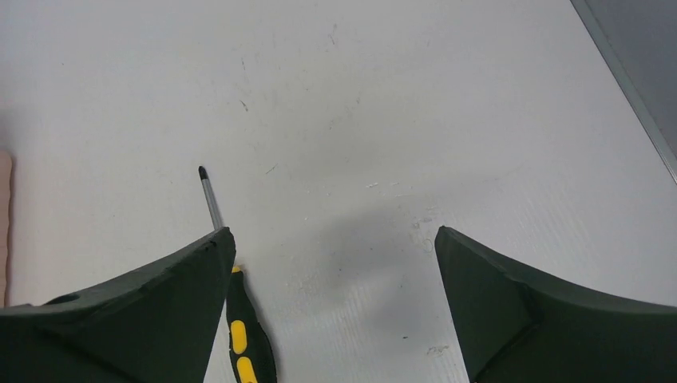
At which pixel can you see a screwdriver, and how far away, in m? column 251, row 332, 0.258 m
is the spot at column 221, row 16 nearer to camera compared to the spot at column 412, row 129 No
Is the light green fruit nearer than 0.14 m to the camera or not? Not visible
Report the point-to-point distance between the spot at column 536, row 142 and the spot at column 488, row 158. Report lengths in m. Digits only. 0.038
